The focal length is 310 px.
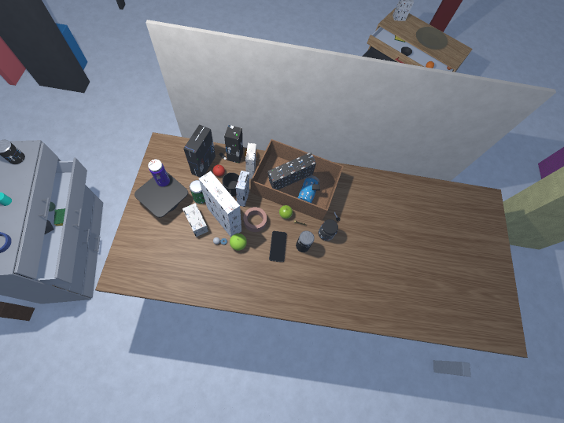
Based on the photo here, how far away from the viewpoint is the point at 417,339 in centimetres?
135.1

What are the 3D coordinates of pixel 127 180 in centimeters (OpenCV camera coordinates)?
(-118.3, -23.8, 236.9)

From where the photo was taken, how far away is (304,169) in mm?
1412

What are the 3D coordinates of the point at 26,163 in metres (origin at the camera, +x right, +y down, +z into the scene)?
(-1.280, -0.239, 1.546)

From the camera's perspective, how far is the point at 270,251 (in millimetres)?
1440

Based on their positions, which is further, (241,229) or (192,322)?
(192,322)

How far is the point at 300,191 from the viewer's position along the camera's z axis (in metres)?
1.53

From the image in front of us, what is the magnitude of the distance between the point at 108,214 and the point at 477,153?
8.187 ft

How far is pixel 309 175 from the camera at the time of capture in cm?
155.0

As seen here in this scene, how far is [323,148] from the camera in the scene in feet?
6.85

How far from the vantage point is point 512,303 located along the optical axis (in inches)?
57.47

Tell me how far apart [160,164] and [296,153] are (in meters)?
0.65

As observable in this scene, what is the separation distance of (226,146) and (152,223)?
1.654 feet

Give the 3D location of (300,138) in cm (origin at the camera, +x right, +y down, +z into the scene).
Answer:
(12.0, -46.8, 202.9)

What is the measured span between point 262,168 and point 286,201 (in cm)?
23.2

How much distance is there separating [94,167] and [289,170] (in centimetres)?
178.4

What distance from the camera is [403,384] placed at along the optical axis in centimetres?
197.6

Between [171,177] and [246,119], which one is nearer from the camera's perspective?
[171,177]

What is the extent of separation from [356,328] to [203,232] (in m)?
0.80

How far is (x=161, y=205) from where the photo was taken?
1.40 m
